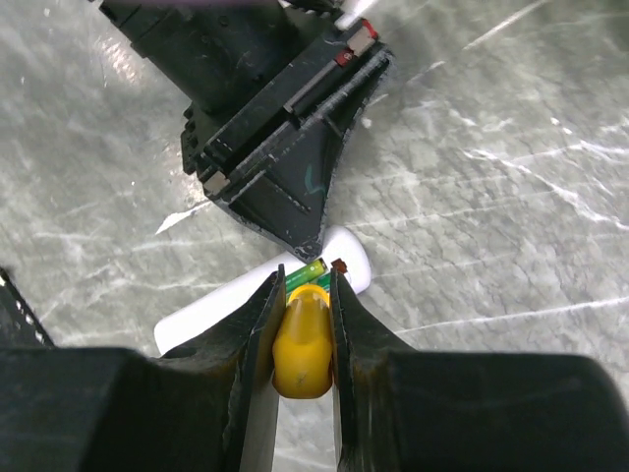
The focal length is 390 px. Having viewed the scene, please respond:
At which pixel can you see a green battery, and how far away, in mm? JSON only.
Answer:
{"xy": [307, 272], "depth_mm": 236}

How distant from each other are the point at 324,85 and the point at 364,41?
2.3 centimetres

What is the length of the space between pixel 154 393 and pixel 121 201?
0.250m

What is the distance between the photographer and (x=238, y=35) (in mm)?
146

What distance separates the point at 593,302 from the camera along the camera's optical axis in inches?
10.24

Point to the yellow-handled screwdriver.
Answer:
[303, 344]

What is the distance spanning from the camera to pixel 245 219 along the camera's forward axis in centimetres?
19.0

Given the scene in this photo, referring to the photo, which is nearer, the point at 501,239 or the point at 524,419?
the point at 524,419

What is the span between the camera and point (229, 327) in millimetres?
90

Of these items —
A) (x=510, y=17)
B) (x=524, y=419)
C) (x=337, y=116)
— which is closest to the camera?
(x=524, y=419)

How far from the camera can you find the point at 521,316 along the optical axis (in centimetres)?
26.1

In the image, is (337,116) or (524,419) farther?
(337,116)

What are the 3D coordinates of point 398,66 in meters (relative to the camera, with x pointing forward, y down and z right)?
(0.242, -0.105, 0.048)

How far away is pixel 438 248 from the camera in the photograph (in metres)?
0.255

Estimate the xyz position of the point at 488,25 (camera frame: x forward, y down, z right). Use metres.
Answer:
(0.240, -0.131, 0.105)

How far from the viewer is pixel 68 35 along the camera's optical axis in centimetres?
23.8

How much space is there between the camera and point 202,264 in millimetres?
255

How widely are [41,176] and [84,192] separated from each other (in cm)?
2.9

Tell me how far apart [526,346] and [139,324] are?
0.866 ft
